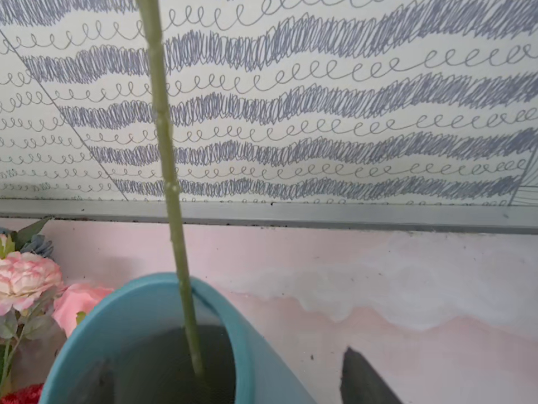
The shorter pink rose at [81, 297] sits 10.8 in from the gripper's fingertips.
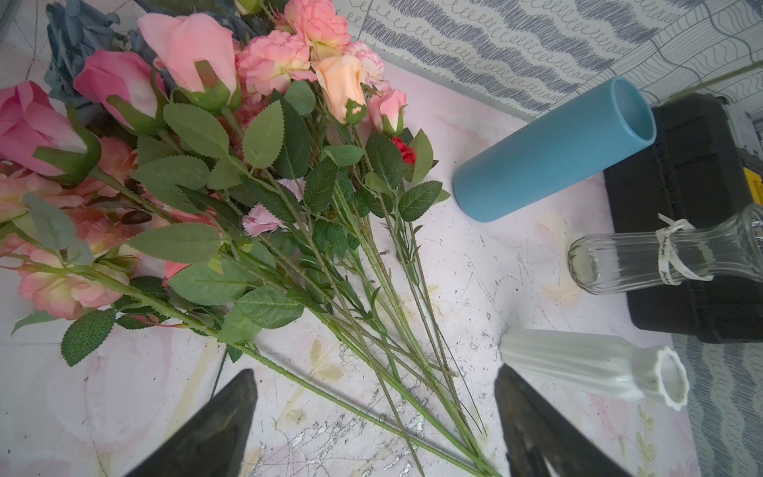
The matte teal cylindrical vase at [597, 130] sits 11.8 in from the gripper's fingertips.
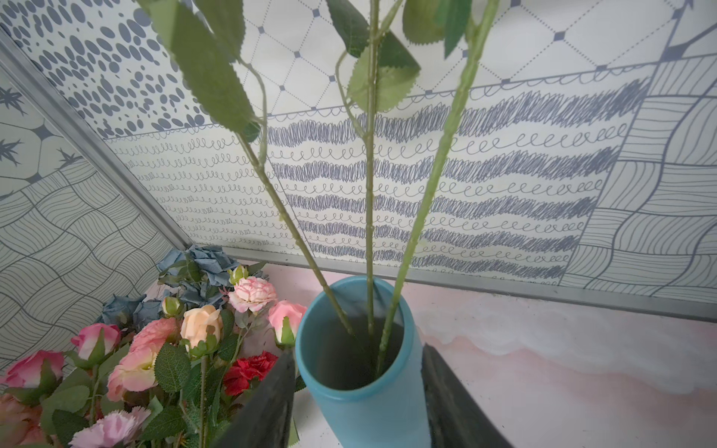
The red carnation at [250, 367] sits 10.6 in from the gripper's fingertips.
